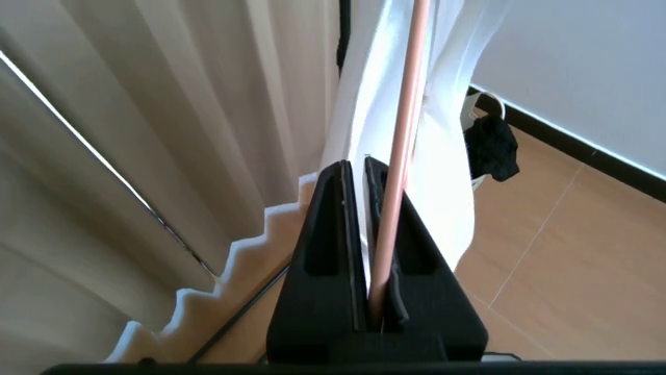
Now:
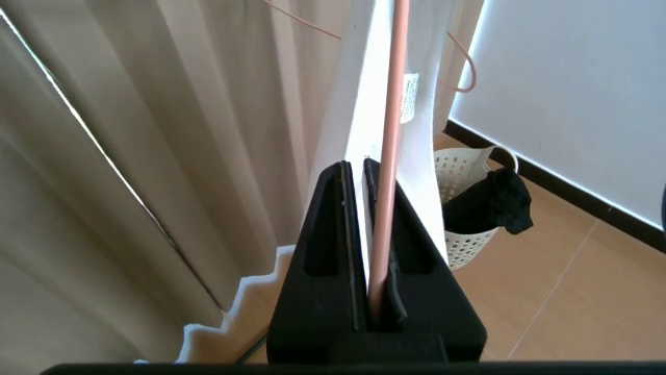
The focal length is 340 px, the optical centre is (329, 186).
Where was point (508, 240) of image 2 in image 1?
[494, 187]
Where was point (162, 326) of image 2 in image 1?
[153, 292]
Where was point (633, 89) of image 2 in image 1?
[624, 23]
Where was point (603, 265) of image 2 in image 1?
[586, 207]
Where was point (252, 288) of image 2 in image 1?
[243, 250]
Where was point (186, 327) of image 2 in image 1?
[179, 292]
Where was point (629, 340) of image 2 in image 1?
[607, 276]
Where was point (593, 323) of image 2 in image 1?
[575, 263]
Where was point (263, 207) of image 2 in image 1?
[245, 167]
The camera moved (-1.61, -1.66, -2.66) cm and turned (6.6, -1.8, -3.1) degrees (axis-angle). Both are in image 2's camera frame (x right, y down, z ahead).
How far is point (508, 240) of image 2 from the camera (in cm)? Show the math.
Same point in image 1: (494, 187)
Lens distortion: small
With the camera's turn undone = (494, 187) rotated by (-6.6, 1.8, 3.1) degrees = (508, 236)
Parallax in y = 236 - 240 = -4 px, too small to triangulate
Estimated depth: about 136.4 cm
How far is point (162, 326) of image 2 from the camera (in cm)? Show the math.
Same point in image 1: (153, 292)
Lens distortion: small
With the camera's turn undone = (153, 292) rotated by (-6.6, 1.8, 3.1) degrees = (153, 325)
Parallax in x = 153 - 162 = -9 px, too small to triangulate
Estimated depth: about 106.2 cm
